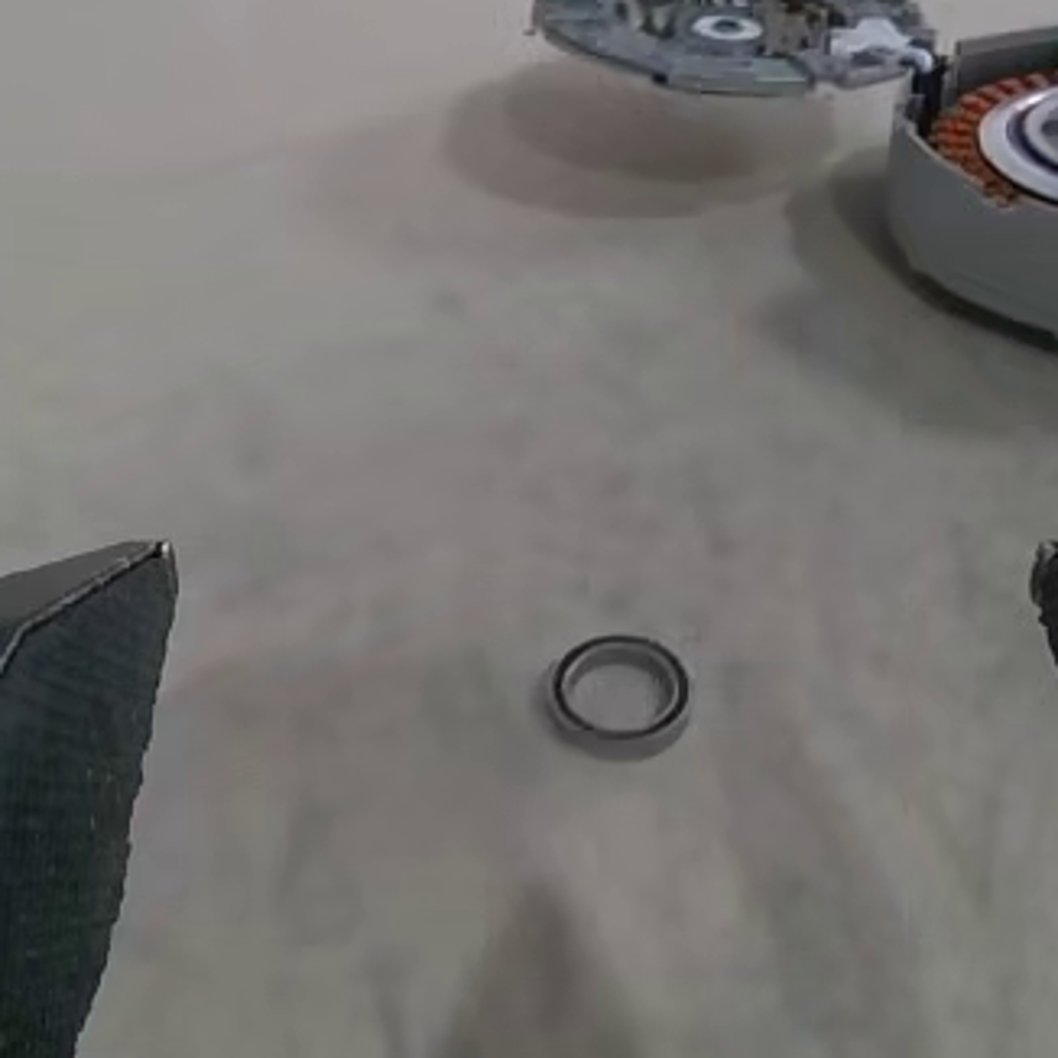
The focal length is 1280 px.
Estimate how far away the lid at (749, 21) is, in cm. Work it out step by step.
Physical size ≈ 9.1 cm
Endpoints: (535, 10), (931, 31)
Size in pixels = √((931 - 535)² + (31 - 10)²) = 397 px
Depth = focal length · physical size / size in pixels = 1280 · 9.1 / 397 = 29.3 cm
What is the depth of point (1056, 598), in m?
0.102
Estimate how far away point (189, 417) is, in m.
0.245
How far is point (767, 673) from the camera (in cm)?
18.5
